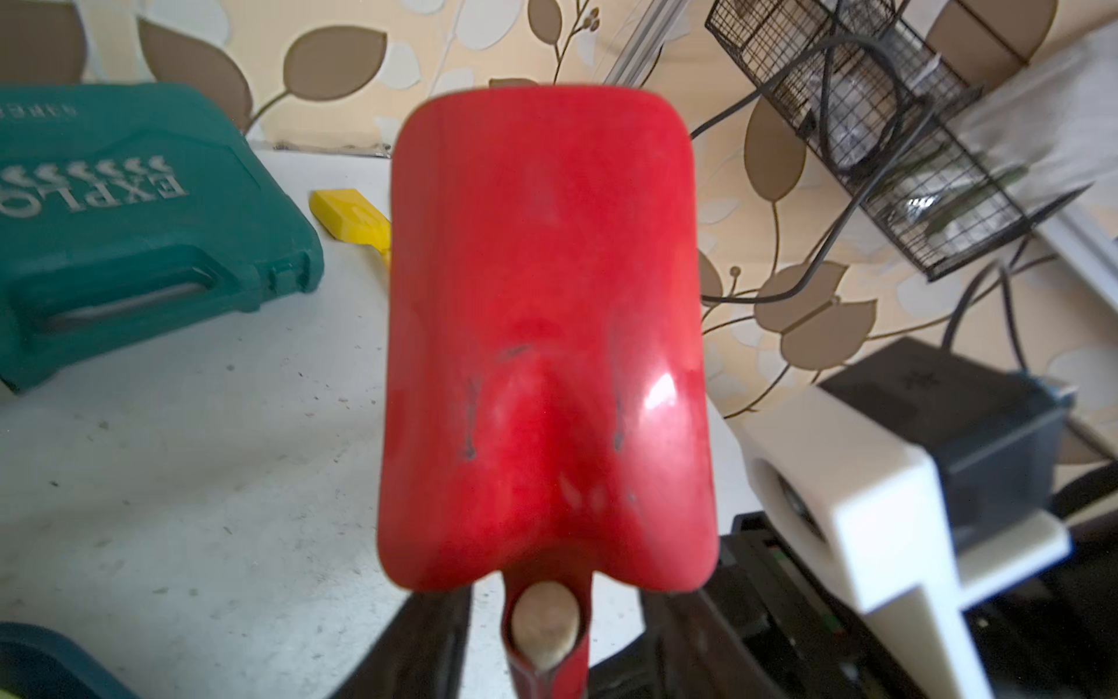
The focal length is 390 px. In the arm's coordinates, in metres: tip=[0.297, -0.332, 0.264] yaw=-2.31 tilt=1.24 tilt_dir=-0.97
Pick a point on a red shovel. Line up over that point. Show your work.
Red shovel: at (545, 479)
Going straight down, the gripper lands at: (558, 568)
Offset right in the picture ≈ -0.019 m
Offset up in the picture ≈ 0.009 m
Picture right, in the arm's axes = (cos(yaw), sin(yaw)) = (cos(-2.31), sin(-2.31)) = (-0.674, -0.739)
Picture up, in the arm's axes = (-sin(yaw), cos(yaw)) = (0.739, -0.674)
Move = offset right × picture right + offset up × picture up = -0.019 × (-0.674, -0.739) + 0.009 × (0.739, -0.674) = (0.019, 0.008) m
New position = tip + move = (0.297, -0.332) + (0.019, 0.008) = (0.316, -0.324) m
Length of the move = √(0.019² + 0.008²) = 0.021 m
Lined up before the move (within 0.02 m)? 0.021 ≥ 0.02, so no
